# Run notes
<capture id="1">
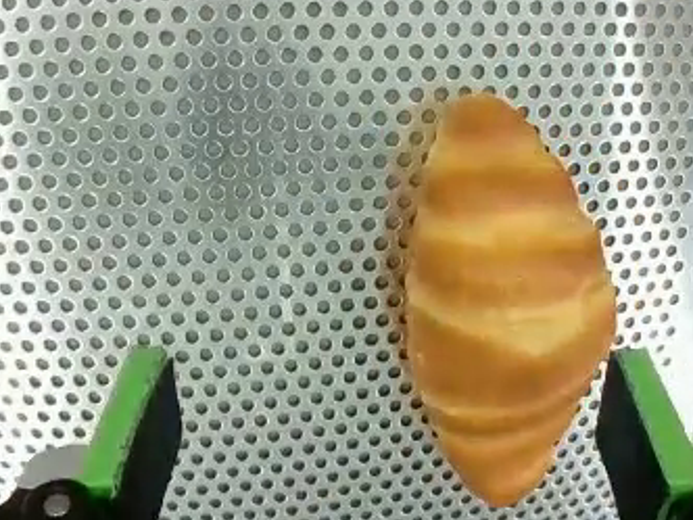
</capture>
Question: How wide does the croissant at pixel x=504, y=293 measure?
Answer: 2.6 inches.

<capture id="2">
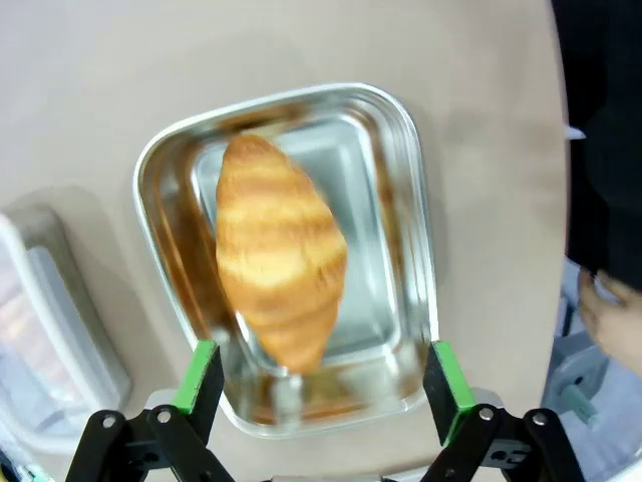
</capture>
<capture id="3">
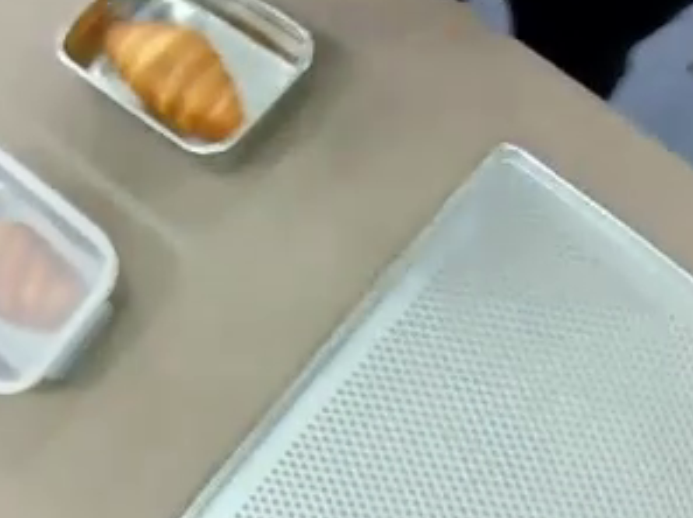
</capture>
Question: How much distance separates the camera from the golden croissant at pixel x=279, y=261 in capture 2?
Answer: 6.6 inches.

